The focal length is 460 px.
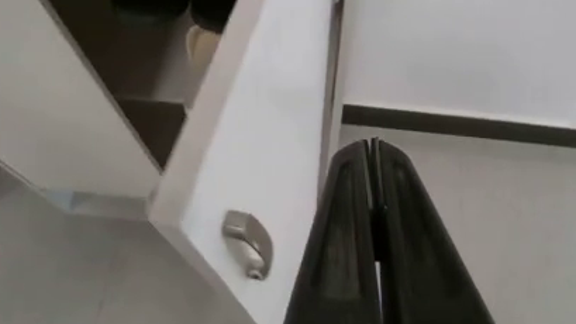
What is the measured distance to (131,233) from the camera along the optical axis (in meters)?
1.14

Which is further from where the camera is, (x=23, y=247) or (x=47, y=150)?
(x=23, y=247)

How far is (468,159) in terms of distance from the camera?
1.15m

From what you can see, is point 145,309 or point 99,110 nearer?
point 99,110

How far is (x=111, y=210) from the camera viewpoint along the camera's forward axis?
116.0 centimetres

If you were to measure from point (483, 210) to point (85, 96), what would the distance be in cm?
91.7

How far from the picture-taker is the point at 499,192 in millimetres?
1123

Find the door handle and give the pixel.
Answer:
(247, 241)

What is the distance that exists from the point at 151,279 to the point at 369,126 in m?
0.66

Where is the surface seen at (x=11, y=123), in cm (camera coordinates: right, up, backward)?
(-39.6, 5.5, -71.0)

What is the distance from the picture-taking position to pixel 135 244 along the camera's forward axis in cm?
113.1

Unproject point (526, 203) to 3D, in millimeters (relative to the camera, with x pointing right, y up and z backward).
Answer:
(605, -105, -1109)

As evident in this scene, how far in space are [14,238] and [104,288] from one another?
0.25m

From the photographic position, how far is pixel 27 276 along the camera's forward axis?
1.12 meters

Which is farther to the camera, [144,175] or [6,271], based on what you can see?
[6,271]

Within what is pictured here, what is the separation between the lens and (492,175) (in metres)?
1.14

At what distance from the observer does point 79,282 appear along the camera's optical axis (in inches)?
43.56

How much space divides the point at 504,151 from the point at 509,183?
0.288ft
